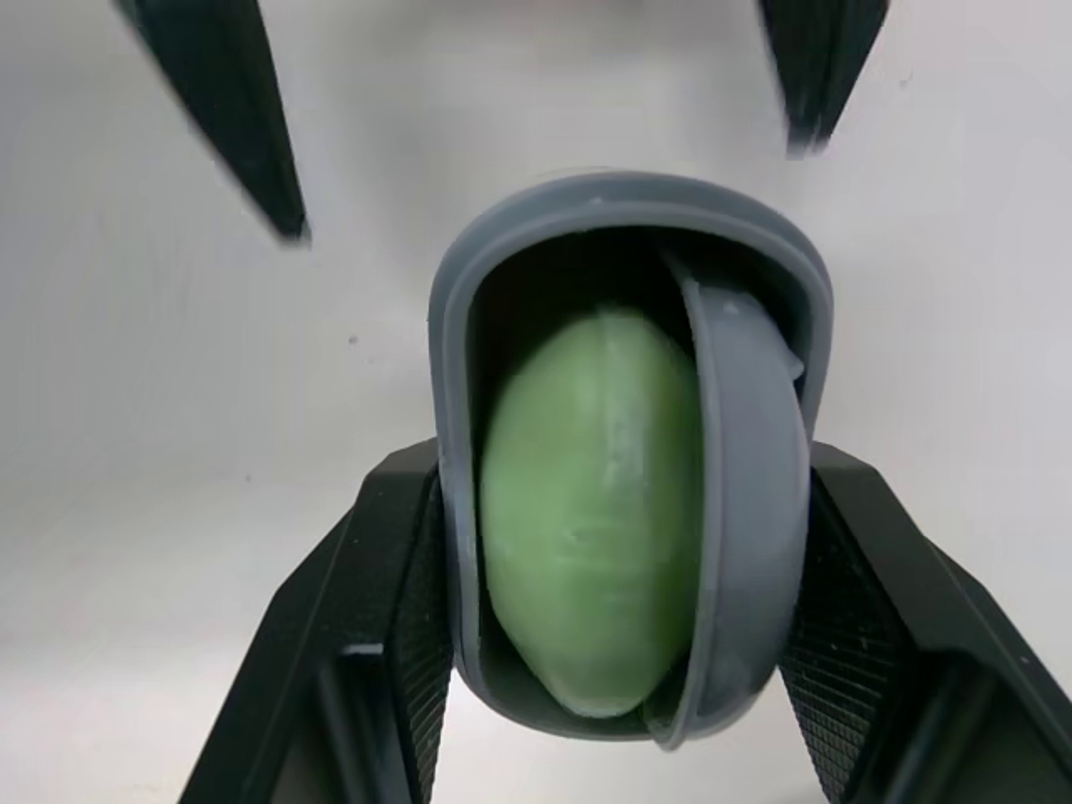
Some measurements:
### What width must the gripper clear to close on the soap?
approximately 0.022 metres

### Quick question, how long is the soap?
approximately 0.040 metres

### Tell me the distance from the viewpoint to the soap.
approximately 0.058 metres

